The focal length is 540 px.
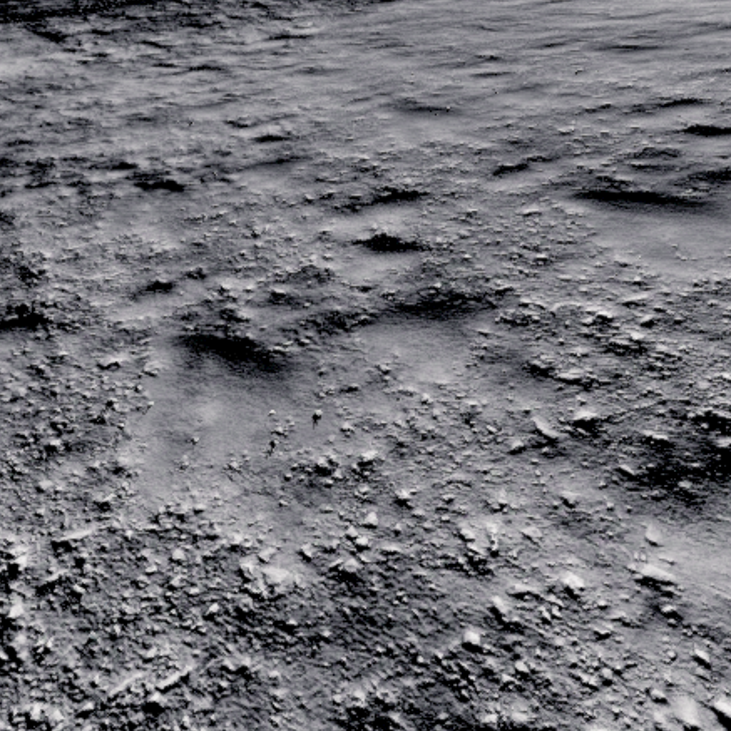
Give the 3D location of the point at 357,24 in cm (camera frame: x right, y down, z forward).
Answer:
(-25, -992, 1468)

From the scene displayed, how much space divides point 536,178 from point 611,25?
7.32 meters

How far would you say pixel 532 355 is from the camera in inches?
150

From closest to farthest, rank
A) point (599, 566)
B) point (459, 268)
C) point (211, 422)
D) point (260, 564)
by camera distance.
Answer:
point (599, 566) < point (260, 564) < point (211, 422) < point (459, 268)

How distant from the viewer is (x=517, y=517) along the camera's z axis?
293cm

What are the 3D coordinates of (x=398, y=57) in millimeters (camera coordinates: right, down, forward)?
(704, -6585, 10928)

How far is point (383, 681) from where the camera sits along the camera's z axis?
2442 millimetres

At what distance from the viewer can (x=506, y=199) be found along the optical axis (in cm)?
555

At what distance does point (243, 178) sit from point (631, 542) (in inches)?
241

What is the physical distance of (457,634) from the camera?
2549mm

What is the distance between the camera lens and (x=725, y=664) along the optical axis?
2375 mm

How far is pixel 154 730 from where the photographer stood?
239cm

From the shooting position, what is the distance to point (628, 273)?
4.36 m

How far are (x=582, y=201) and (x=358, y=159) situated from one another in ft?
9.67

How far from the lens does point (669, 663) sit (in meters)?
2.40

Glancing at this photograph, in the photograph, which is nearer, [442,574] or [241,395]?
[442,574]

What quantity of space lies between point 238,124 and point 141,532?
775 cm

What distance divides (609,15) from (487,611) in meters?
13.0

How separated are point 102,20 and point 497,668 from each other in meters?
26.3

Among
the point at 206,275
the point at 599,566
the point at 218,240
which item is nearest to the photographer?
the point at 599,566

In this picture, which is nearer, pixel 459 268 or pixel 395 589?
pixel 395 589

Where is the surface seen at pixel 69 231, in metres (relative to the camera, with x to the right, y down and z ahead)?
(-3.72, -1.69, 6.35)

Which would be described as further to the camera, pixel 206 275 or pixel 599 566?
pixel 206 275
